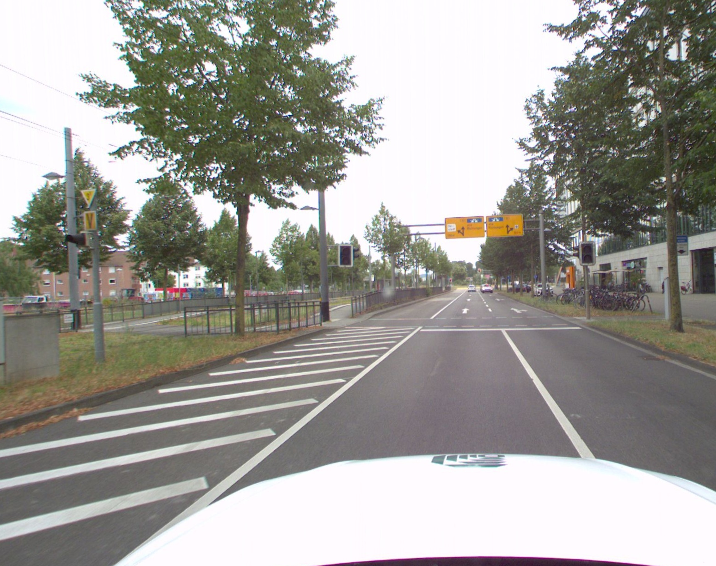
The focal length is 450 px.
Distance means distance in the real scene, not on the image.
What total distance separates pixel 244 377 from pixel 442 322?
35.9ft

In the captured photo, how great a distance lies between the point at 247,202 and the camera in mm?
12283

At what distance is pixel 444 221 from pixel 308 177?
26.1 meters

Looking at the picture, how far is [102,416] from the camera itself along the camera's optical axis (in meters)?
6.29

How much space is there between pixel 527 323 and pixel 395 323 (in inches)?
208

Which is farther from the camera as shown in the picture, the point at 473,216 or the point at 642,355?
the point at 473,216

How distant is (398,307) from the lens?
29858 mm

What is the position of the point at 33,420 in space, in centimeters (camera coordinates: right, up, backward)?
(-355, -155, -612)

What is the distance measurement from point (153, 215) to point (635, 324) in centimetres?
4405

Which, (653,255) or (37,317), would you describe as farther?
(653,255)

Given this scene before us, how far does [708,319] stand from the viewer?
533 inches

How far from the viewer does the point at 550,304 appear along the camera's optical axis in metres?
26.8

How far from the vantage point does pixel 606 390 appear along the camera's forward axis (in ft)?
18.9

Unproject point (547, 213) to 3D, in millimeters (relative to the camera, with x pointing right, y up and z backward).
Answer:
(16937, 6129, -37336)

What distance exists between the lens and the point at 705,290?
102 feet

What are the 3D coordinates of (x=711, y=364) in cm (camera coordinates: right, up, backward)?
(595, -137, -646)

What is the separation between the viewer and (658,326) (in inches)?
448

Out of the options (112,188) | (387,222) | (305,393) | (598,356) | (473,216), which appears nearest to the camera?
(305,393)

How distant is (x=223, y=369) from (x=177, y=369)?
0.92m

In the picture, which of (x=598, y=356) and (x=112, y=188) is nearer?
(x=598, y=356)

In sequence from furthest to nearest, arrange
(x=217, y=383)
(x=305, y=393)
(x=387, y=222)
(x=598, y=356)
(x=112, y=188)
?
(x=112, y=188) > (x=387, y=222) > (x=598, y=356) > (x=217, y=383) > (x=305, y=393)

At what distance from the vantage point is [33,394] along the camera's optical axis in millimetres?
7247

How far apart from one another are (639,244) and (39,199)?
5340cm
